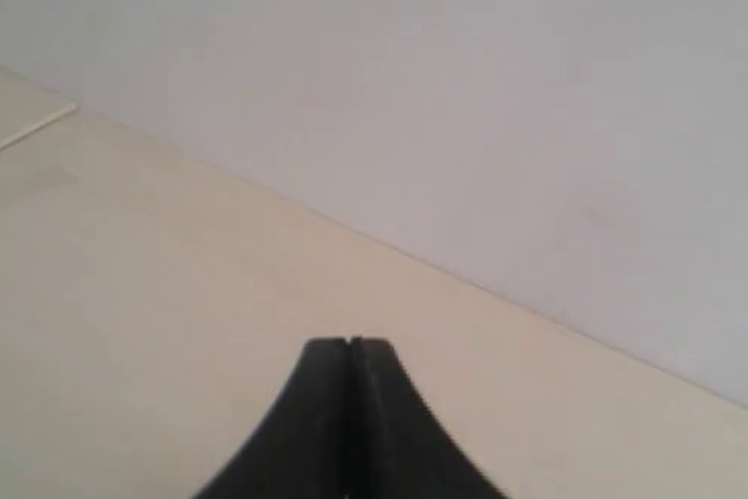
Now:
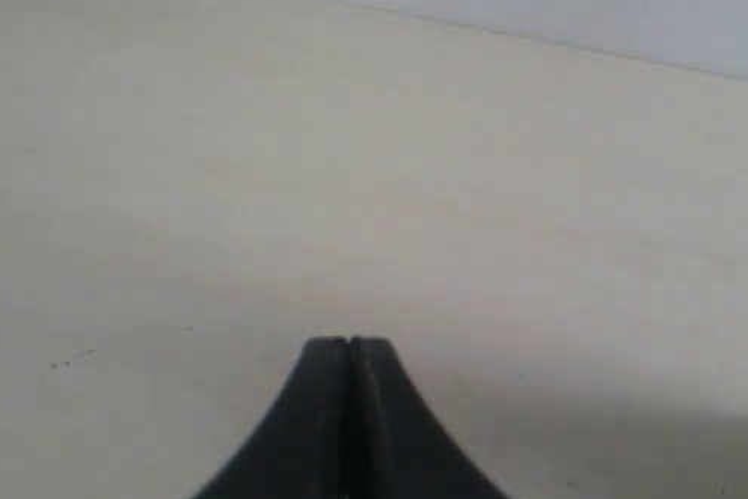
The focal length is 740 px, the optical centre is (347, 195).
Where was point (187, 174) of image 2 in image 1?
[205, 389]
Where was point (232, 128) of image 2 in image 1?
[251, 351]
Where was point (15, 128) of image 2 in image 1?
[79, 317]
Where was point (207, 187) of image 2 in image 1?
[217, 406]
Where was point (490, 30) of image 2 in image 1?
[489, 292]
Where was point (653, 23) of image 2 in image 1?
[629, 323]
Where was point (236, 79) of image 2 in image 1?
[264, 300]
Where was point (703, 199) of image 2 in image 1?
out of view
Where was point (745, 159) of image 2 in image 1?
[682, 475]
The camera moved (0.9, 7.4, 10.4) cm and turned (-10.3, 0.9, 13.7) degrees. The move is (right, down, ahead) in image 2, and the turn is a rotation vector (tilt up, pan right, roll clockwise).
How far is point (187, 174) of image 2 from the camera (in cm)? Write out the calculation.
In image 1: (205, 389)
Lens distortion: small
With the camera's turn undone = (205, 389) rotated by (10.3, -0.9, -13.7) degrees = (231, 282)
Disparity in y = 282 - 174 = 108 px
Pixels from centre = 282 - 195 = 87 px
Depth = (focal length · move down - pixels from centre · move ahead) / disparity = (740 · 7.4 - 87 · 10.4) / 108 = (5476 - 904.8) / 108 = 4571.2 / 108 = 42.3 cm
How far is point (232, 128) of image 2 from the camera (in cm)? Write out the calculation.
In image 1: (251, 351)
Lens distortion: small
With the camera's turn undone = (251, 351) rotated by (10.3, -0.9, -13.7) degrees = (265, 236)
Disparity in y = 236 - 128 = 108 px
Pixels from centre = 236 - 195 = 41 px
Depth = (focal length · move down - pixels from centre · move ahead) / disparity = (740 · 7.4 - 41 · 10.4) / 108 = (5476 - 426.4) / 108 = 5049.6 / 108 = 46.8 cm
